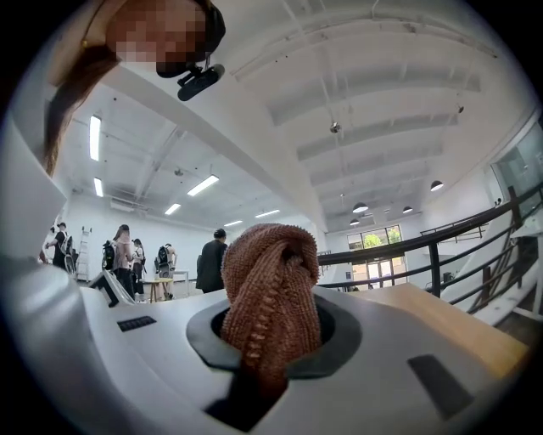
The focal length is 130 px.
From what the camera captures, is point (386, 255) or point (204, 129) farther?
point (204, 129)

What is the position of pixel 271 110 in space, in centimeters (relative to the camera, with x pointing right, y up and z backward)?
(-7.6, 218.0, -213.0)

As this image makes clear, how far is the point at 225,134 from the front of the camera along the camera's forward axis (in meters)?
1.120

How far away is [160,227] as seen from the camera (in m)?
4.995

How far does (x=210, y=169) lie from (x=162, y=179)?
1.986 metres

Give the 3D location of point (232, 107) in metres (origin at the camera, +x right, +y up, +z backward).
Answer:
(-0.533, 1.382, -1.260)

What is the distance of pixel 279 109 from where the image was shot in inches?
83.53

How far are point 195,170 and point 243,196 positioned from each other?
7.733 feet

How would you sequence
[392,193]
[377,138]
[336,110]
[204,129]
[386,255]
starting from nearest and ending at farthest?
[386,255], [204,129], [336,110], [377,138], [392,193]

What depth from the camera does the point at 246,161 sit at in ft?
4.943

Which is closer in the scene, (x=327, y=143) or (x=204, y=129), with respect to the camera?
(x=204, y=129)

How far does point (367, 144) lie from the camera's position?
9.696ft

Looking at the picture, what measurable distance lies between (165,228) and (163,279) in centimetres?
492.8

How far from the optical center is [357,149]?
10.608ft

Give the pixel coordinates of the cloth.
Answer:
[272, 289]

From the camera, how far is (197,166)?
3.414 metres

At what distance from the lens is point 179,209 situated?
5.596m

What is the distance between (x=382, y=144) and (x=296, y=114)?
112.15 inches
